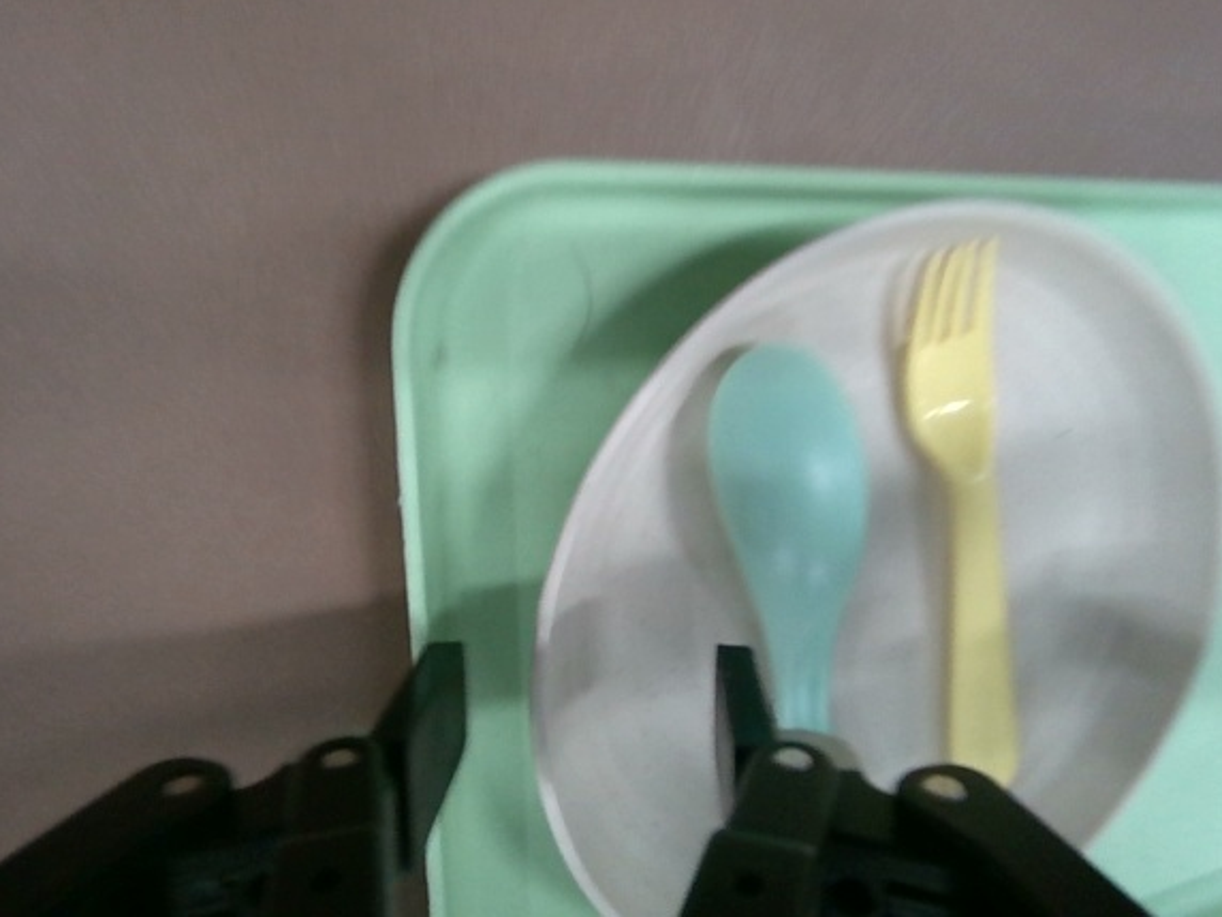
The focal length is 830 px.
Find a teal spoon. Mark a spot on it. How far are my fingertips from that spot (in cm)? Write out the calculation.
Where the fingertips would meet: pixel (587, 726), depth ≈ 16.4 cm
Teal spoon: pixel (787, 458), depth ≈ 17.4 cm
Ahead = object depth − fingertip depth = 17.4 − 16.4 = 1.0 cm
Right of the fingertips ≈ 4.1 cm
Down from the fingertips ≈ -5.3 cm
Total distance = √(ahead² + right² + down²) = √(1.0² + 4.1² + (-5.3)²) = 6.8 cm
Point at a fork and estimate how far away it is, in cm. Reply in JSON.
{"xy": [947, 366], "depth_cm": 18.8}
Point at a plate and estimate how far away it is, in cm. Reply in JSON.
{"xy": [1109, 430], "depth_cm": 21.0}
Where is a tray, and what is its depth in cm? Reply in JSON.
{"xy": [562, 274], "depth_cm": 16.5}
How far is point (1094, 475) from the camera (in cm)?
21.4
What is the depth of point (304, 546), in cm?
16.1
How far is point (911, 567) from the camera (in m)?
0.202
